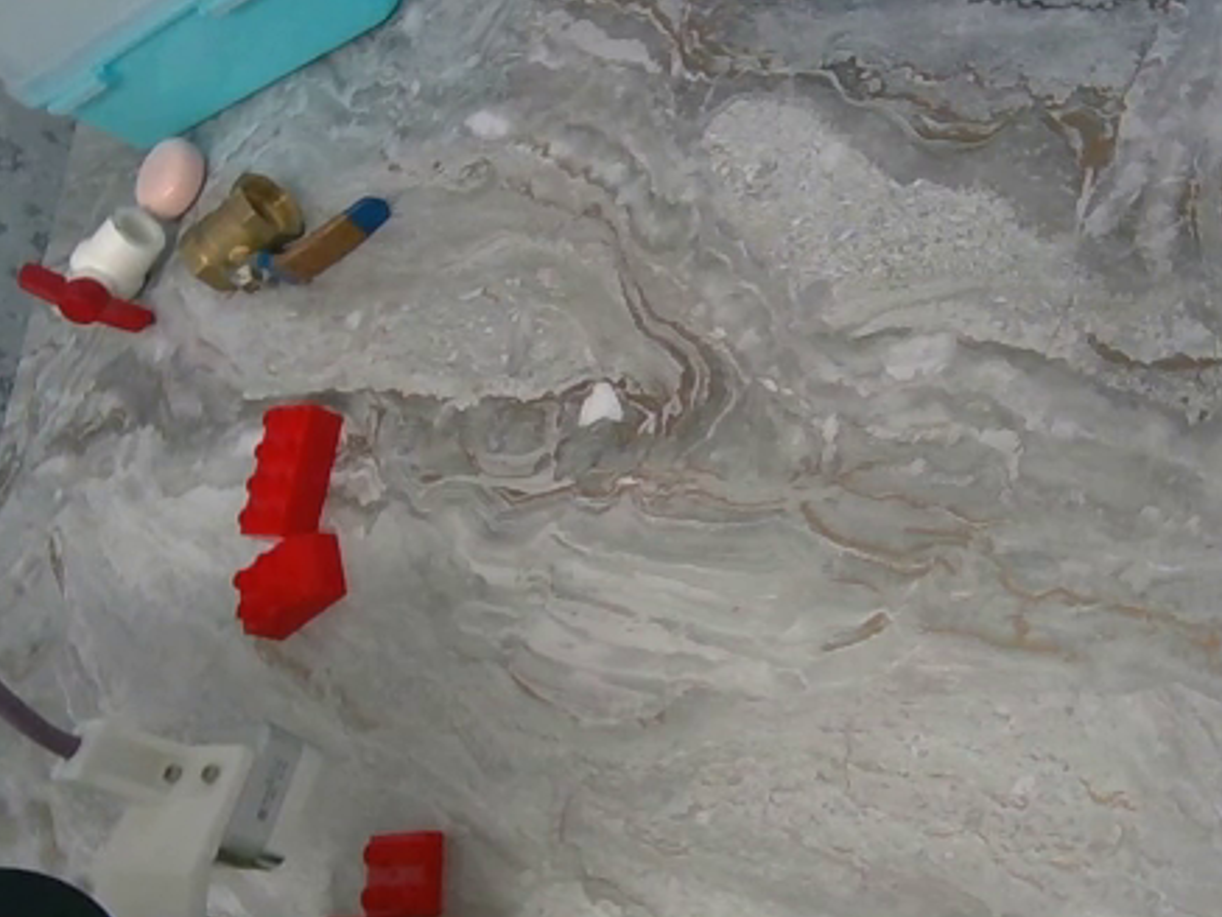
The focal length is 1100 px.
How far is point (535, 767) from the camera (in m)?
0.401
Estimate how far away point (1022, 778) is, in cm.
30.4
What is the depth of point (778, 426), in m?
0.378
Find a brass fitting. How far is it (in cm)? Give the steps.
Pixel: (258, 219)
Edges: (201, 277), (283, 190)
Size in pixels = √((283 - 201)² + (277 - 190)²) = 120 px
Physical size ≈ 6.3 cm
Distance = focal length · physical size / size in pixels = 1100 · 6.3 / 120 = 57.8 cm
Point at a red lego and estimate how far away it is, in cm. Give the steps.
Pixel: (295, 582)
Edges: (241, 619), (336, 550)
Size in pixels = √((336 - 241)² + (619 - 550)²) = 117 px
Physical size ≈ 5.2 cm
Distance = focal length · physical size / size in pixels = 1100 · 5.2 / 117 = 48.9 cm
